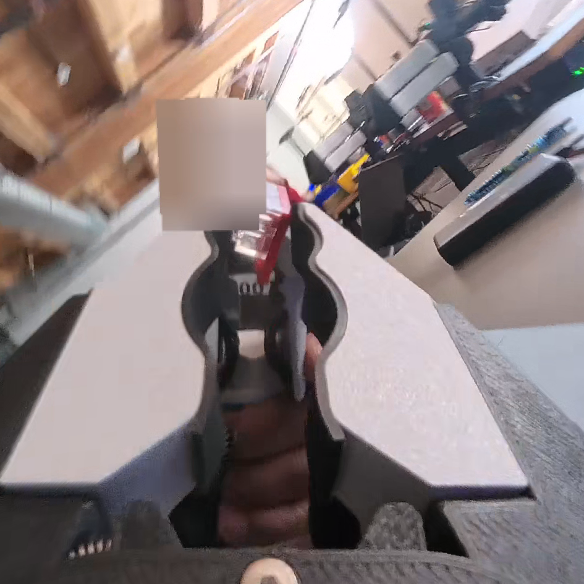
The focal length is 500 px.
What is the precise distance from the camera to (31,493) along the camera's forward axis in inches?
2.51

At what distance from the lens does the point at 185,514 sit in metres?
0.212

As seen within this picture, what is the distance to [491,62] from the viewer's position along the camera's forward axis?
1.368 metres

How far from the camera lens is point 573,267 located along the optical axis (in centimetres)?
32.3

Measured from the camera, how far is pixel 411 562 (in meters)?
0.057

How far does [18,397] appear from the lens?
0.075 meters

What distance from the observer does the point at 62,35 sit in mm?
4218

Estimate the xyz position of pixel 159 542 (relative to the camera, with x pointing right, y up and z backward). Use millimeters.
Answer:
(-16, -28, -59)

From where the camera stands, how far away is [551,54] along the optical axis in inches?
40.88

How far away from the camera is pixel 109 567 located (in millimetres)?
54
